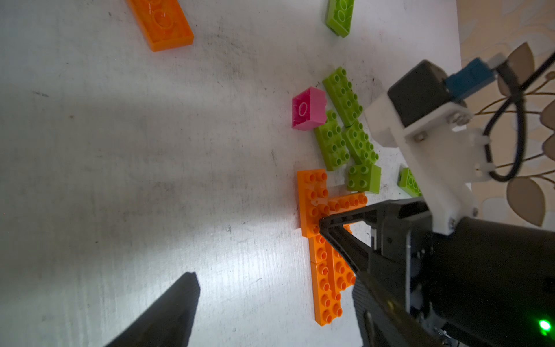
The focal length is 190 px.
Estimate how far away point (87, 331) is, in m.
0.122
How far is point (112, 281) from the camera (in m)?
0.130
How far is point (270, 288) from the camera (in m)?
0.189
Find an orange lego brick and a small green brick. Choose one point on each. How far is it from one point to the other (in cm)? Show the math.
Orange lego brick: pixel (160, 18), depth ≈ 14.1 cm
Small green brick: pixel (365, 175), depth ≈ 23.3 cm
Gap across the image ≈ 22.0 cm
Depth gap = 23.3 − 14.1 = 9.2 cm
Distance = √(gap across the image² + depth gap²) = √(22.0² + 9.2²) = 23.8 cm
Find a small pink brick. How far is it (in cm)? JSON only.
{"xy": [309, 103], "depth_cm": 19.0}
